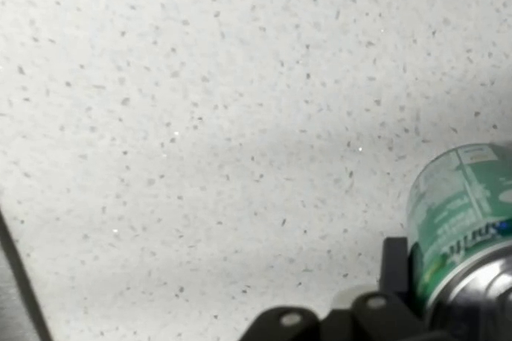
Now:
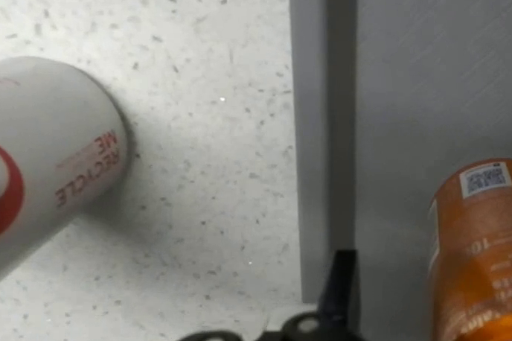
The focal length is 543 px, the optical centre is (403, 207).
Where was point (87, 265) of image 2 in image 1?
out of view
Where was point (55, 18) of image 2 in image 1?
out of view
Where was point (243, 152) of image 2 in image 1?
out of view
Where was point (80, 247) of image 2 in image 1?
out of view
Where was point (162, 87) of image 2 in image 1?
out of view
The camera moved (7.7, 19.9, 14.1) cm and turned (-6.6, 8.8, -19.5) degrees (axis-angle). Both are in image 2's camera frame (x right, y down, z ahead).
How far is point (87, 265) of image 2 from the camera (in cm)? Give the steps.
In image 1: out of view, so can't triangulate
Depth ≈ 23.8 cm
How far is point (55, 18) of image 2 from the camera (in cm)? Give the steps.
In image 1: out of view, so can't triangulate
Depth ≈ 19.2 cm
